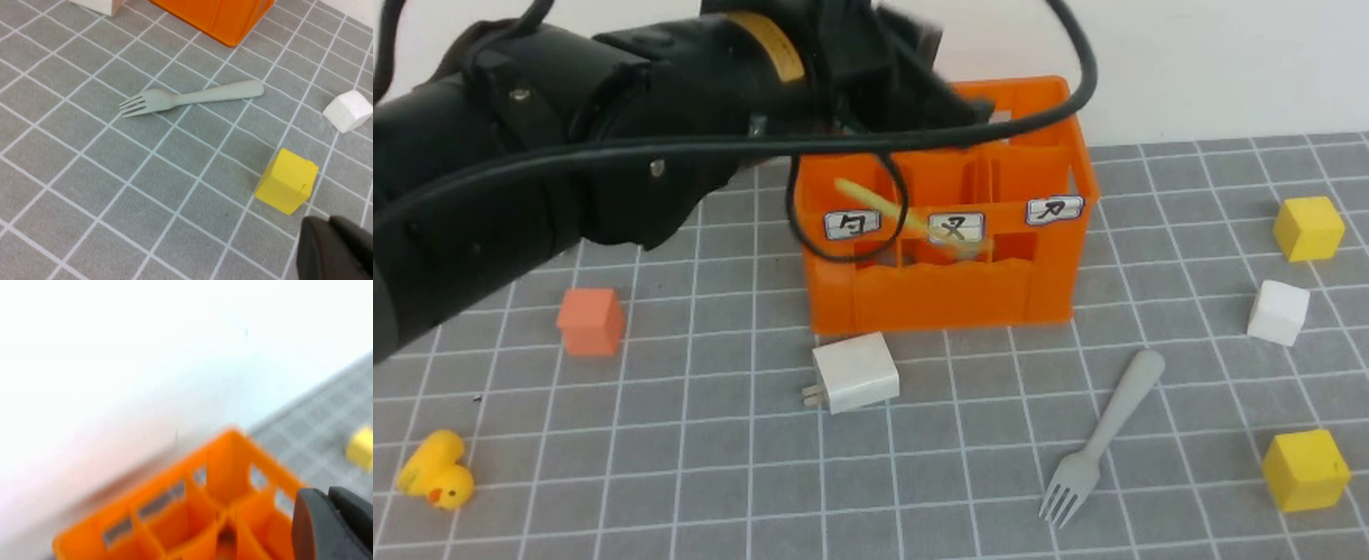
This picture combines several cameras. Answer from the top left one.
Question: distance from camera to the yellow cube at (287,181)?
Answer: 28.4 cm

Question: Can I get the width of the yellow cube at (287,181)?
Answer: 4.2 cm

